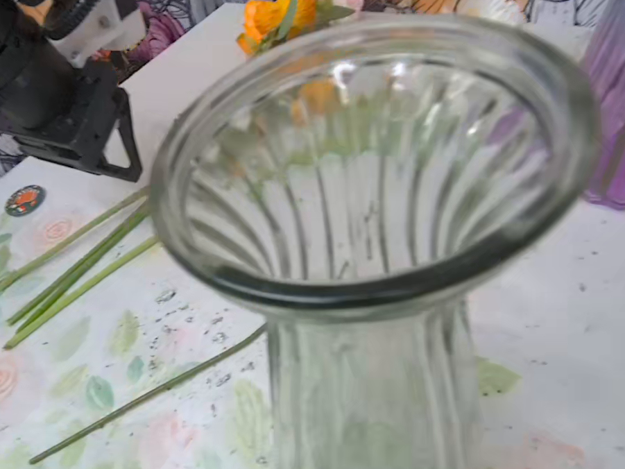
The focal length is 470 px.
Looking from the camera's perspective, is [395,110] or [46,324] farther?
[46,324]

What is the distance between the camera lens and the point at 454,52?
0.139 m

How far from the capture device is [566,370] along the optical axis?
11.81 inches

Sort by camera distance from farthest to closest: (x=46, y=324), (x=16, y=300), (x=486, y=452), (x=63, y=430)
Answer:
(x=16, y=300) > (x=46, y=324) > (x=63, y=430) > (x=486, y=452)

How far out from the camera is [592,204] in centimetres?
38.8

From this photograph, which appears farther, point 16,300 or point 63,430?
point 16,300

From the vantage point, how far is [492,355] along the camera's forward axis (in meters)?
0.311

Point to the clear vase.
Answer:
(367, 299)

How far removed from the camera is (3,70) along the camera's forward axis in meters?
0.279

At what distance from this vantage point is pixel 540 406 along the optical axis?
0.938ft

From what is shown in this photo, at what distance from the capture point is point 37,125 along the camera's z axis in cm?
31.7

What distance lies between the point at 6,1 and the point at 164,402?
262 millimetres

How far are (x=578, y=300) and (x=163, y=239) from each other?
306mm

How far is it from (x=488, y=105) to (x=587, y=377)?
226mm

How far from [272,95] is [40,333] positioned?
34.3 centimetres

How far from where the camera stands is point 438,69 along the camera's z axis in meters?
0.142

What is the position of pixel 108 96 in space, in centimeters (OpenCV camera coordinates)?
(-15.0, -9.4, 33.4)

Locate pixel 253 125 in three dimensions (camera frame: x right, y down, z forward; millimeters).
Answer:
(-19, -30, 147)
